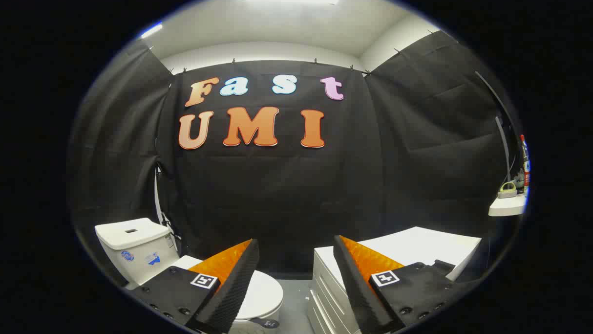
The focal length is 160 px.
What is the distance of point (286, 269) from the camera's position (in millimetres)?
1107

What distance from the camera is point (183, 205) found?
107.0 cm

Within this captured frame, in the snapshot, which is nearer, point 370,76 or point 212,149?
point 212,149

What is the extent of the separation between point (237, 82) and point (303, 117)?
0.694 metres

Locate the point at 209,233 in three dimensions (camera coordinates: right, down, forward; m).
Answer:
(-0.715, 0.606, 1.067)

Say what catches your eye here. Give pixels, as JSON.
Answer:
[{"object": "white cabinet", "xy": [410, 248]}, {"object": "small white shelf", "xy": [507, 205]}]

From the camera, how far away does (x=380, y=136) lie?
3.924 feet

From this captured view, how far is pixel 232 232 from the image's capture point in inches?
42.23

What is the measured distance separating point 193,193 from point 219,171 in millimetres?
325

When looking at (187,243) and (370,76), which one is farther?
(370,76)

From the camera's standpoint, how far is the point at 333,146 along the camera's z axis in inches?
45.38

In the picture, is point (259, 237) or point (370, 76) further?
point (370, 76)

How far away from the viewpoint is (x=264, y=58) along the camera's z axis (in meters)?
1.235

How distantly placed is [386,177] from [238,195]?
1.146m

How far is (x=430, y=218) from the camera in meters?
0.721

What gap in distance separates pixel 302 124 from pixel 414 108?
87.2 centimetres

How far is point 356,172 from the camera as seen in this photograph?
1.152 metres

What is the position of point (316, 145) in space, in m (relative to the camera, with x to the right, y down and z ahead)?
(0.141, -0.174, 1.136)
